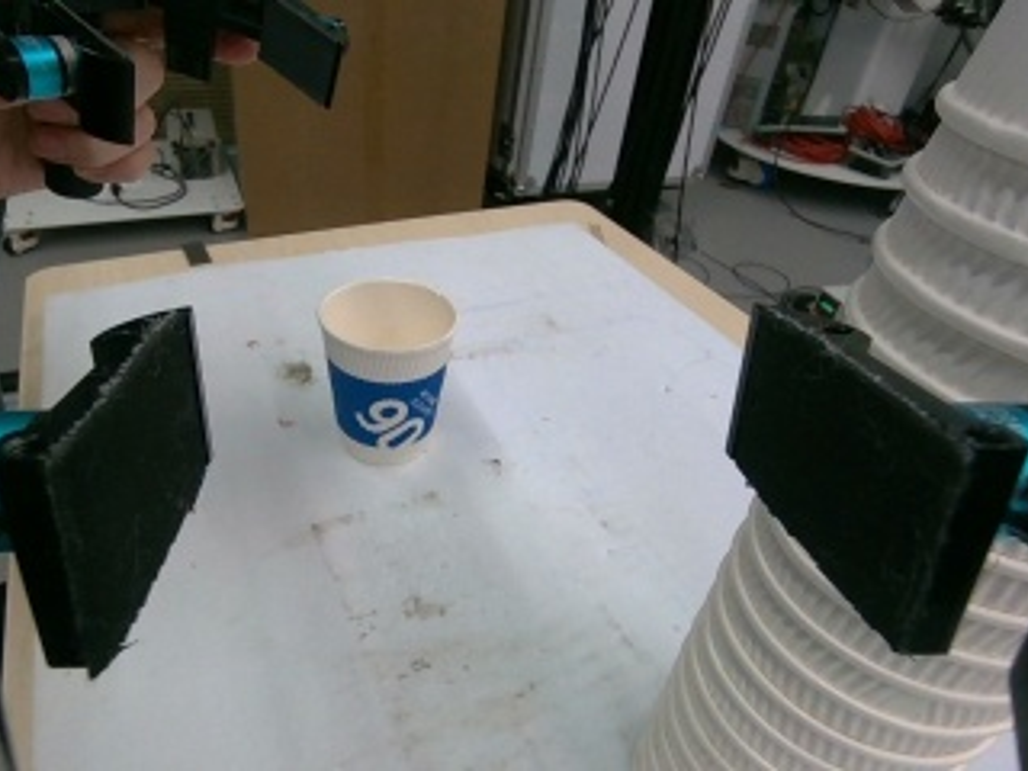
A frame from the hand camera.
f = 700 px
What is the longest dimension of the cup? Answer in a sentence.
The object referred to as the cup is roughly 10.9 centimetres long.
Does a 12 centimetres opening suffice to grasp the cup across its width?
Yes.
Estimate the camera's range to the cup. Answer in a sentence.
From the viewpoint of this photo, the cup is 41.7 centimetres away.
